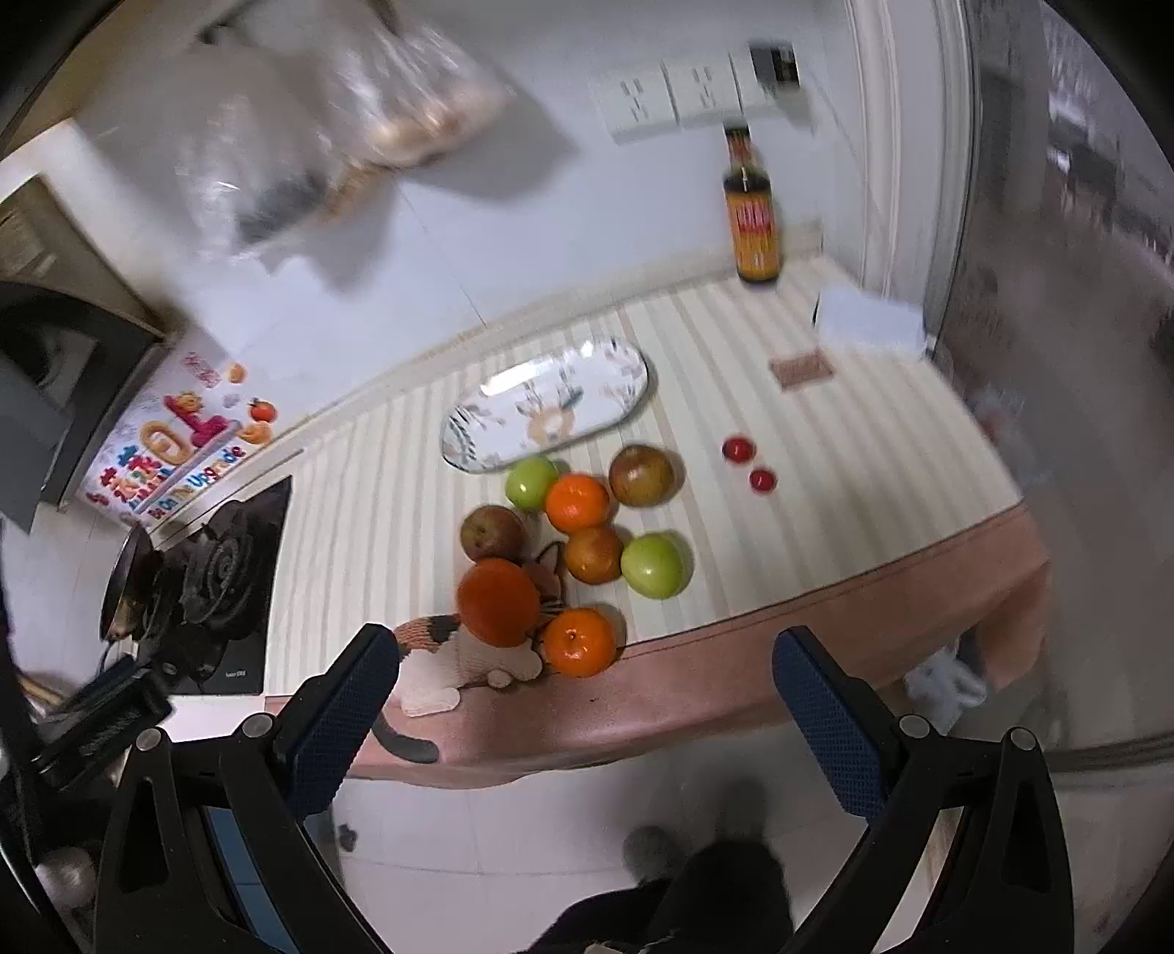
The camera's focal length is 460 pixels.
After trading the spots of the dark sauce bottle seen at (753, 221) and the printed deer motif, which way would the dark sauce bottle seen at (753, 221) have moved in the picture, right or left?
Left
In top-left-origin pixel coordinates, is the y of the small orange mandarin seen at (577, 501) minus the y of the dark sauce bottle seen at (753, 221) negative or positive?
Positive
For a viewer looking at a mirror reflection of this photo, which item sits on the right-hand side, the printed deer motif or the dark sauce bottle seen at (753, 221)?
The printed deer motif
